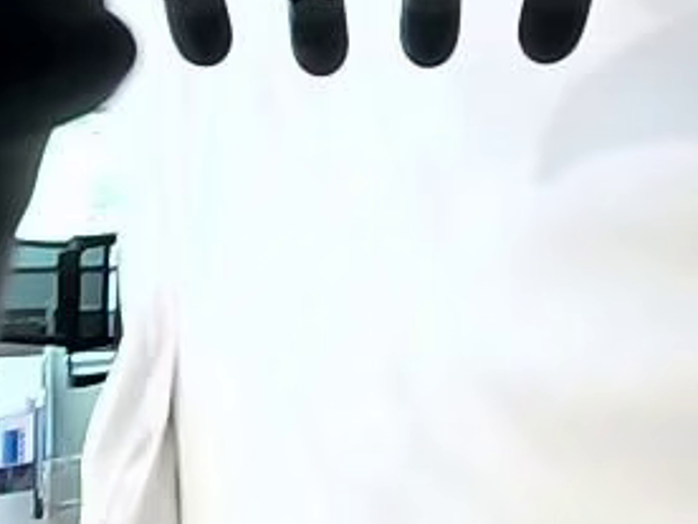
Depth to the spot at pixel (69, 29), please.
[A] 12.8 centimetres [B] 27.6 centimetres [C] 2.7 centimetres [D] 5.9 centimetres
[D] 5.9 centimetres
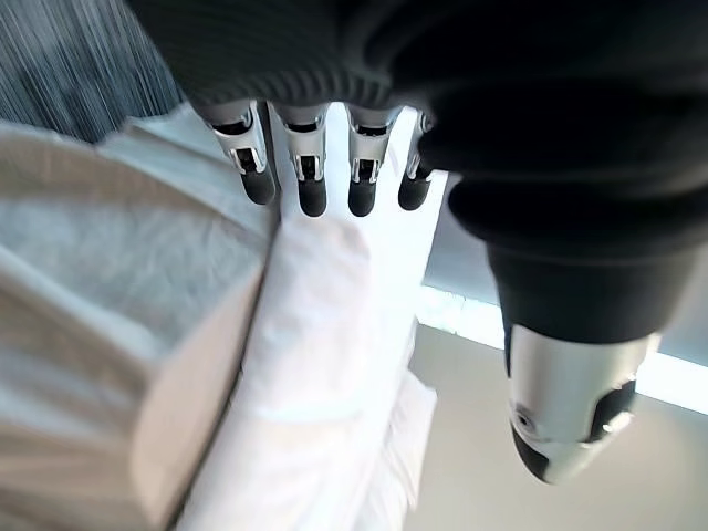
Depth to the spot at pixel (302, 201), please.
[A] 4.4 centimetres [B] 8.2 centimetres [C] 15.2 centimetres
[C] 15.2 centimetres
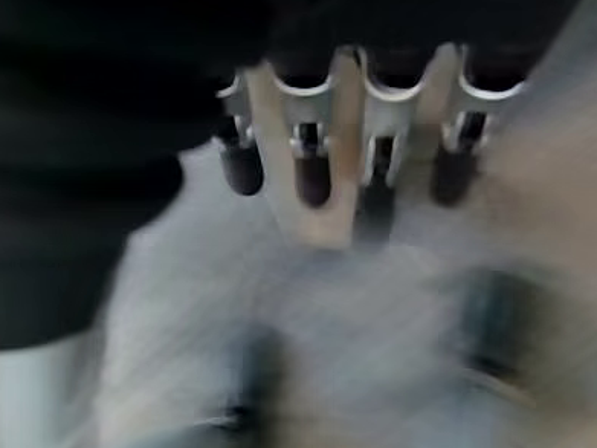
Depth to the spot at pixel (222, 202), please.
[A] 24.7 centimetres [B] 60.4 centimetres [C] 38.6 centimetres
[B] 60.4 centimetres
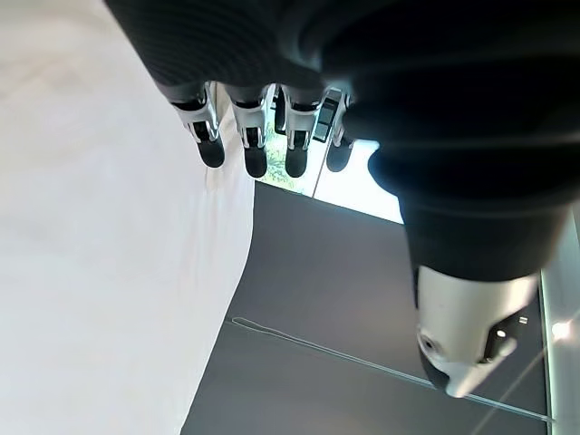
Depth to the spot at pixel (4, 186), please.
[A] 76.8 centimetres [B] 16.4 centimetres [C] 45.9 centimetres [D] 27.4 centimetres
[B] 16.4 centimetres
